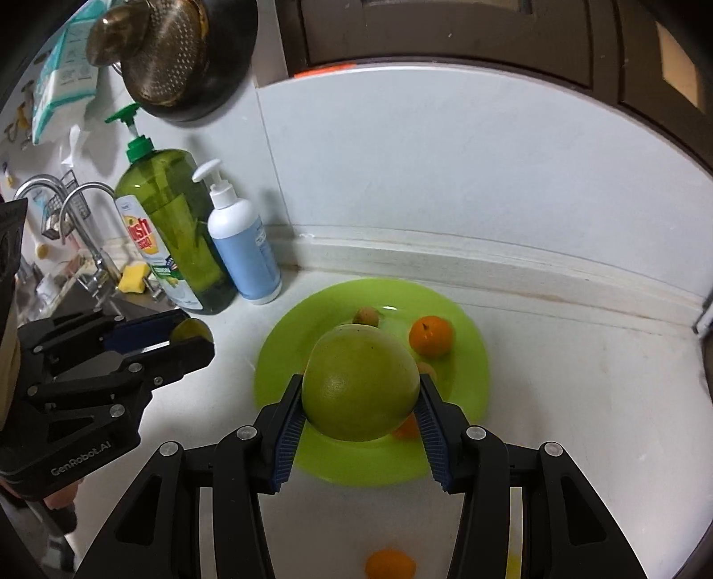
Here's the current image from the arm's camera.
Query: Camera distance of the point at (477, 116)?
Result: 19.0 centimeters
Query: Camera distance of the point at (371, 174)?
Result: 26.8 centimeters
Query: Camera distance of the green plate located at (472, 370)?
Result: 23.2 centimeters
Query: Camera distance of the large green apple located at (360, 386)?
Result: 9.1 centimeters
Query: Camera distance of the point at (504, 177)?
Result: 22.5 centimeters
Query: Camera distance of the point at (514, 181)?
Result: 22.4 centimeters
